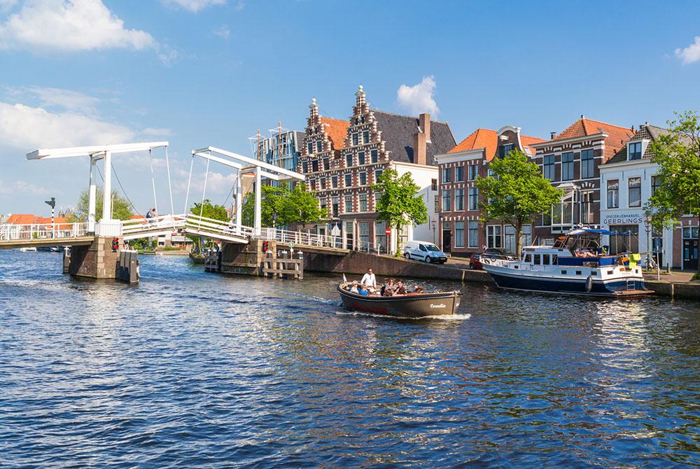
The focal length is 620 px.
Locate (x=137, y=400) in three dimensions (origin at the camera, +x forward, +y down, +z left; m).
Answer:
(14.40, 3.87, 4.96)

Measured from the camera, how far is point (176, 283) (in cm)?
4675

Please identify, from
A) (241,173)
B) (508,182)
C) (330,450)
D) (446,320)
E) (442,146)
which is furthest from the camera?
(442,146)

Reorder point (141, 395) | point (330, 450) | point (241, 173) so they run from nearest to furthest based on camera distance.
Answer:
point (330, 450)
point (141, 395)
point (241, 173)

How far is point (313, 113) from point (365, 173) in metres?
13.2

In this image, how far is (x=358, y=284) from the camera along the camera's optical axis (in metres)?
30.3

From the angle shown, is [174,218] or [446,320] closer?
[446,320]

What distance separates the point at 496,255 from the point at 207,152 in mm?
25001

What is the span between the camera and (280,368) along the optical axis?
17703mm

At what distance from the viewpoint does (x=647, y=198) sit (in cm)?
4472

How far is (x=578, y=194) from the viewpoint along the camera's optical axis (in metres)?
48.8

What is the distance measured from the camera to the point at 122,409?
1365 cm

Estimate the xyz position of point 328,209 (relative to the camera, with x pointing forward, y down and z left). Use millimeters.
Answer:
(71125, -2867, 2463)

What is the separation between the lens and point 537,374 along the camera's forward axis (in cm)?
1705

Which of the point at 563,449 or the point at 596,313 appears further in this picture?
the point at 596,313

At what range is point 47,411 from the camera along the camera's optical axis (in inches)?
530

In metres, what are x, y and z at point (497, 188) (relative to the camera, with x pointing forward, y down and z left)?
(46.66, -3.47, -11.15)

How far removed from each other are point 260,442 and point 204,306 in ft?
69.8

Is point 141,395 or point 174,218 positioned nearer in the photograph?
point 141,395

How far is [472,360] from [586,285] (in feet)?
64.9

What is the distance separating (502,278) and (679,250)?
1343 cm

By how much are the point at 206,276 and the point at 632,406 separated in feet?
148

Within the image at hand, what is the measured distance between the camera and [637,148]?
45156 millimetres
